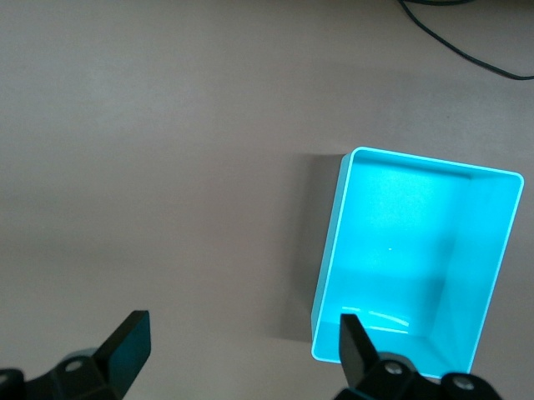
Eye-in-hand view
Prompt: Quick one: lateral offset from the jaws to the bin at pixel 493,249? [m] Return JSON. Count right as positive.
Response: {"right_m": 0.336}

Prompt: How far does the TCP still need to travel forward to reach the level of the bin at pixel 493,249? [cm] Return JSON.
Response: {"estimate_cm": 28.9}

